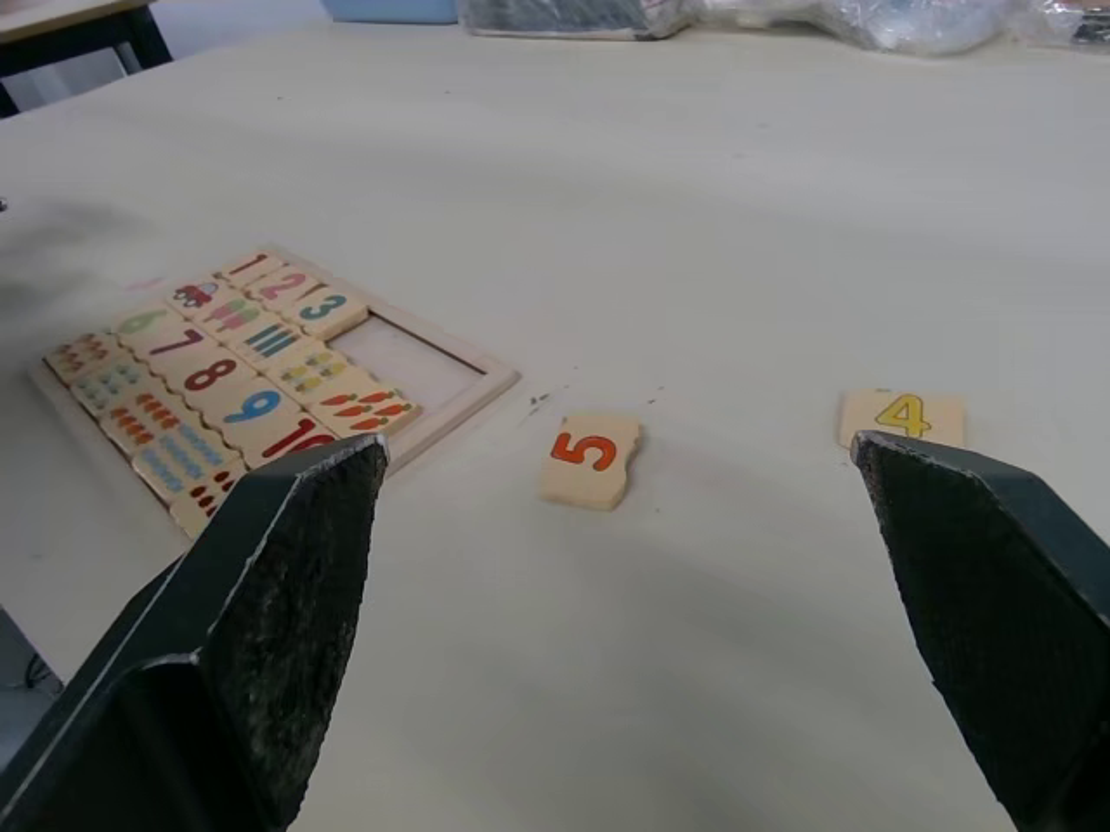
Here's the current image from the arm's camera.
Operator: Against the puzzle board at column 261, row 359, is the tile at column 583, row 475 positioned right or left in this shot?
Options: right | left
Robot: right
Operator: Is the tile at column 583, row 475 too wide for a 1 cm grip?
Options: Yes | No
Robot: Yes
